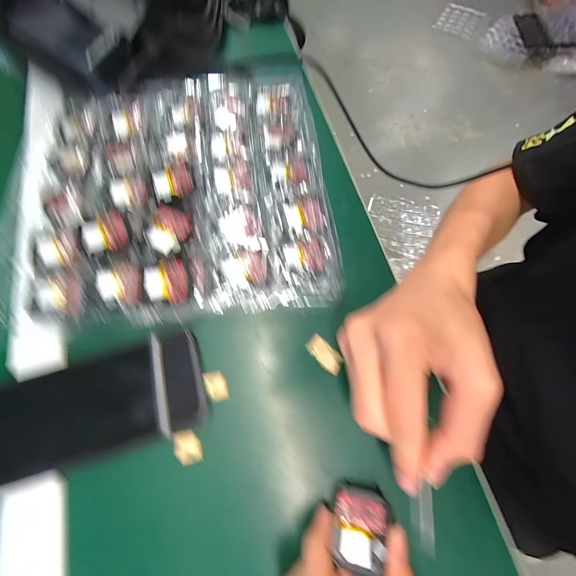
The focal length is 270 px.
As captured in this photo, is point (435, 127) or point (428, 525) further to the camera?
point (435, 127)

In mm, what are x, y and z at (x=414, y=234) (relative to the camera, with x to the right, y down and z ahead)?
(484, -205, 1038)

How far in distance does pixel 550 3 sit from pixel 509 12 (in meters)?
0.145

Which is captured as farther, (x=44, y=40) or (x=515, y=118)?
(x=515, y=118)

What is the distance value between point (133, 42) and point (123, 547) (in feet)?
1.556

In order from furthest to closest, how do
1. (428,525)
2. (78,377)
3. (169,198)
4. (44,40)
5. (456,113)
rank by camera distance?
(456,113)
(44,40)
(169,198)
(78,377)
(428,525)

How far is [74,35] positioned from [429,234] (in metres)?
1.064

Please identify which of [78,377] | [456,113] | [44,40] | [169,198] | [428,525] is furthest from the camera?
[456,113]

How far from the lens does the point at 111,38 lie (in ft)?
0.949

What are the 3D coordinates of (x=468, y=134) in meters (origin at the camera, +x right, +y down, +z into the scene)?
(0.779, -0.662, 1.166)

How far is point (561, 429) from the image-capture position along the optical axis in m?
0.303

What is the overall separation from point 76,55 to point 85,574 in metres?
0.448

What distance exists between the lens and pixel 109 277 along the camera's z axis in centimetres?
23.6

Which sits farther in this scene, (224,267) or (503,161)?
(503,161)

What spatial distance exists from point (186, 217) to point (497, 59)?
1590 millimetres

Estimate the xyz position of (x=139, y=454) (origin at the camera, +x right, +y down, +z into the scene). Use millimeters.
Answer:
(-109, 123, 199)

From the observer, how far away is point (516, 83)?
3.800ft

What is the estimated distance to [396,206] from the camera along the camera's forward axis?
3.572 feet

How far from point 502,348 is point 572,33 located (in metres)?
1.757

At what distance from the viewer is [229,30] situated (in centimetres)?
37.8

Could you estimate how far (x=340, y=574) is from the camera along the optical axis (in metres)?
0.168

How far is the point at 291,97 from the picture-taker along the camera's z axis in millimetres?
297

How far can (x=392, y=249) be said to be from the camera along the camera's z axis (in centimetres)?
105.0
